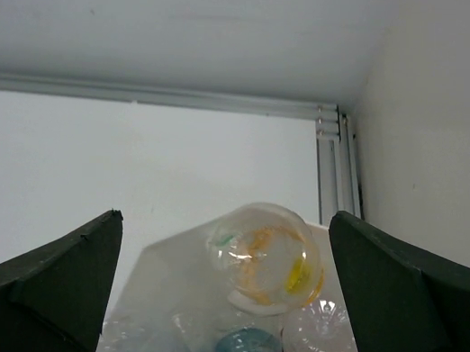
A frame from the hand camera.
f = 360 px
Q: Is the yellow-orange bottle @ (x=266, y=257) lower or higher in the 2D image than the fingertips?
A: Lower
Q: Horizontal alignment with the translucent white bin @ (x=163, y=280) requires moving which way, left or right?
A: Left
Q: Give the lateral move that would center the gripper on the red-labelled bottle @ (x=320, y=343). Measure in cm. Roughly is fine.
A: 8 centimetres to the right
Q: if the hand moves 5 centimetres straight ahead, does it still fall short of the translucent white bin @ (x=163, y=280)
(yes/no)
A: No
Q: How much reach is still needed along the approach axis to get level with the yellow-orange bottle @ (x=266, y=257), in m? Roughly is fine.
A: 0.04 metres
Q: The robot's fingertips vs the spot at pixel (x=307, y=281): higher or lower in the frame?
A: Higher
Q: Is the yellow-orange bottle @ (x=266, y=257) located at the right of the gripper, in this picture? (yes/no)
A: Yes
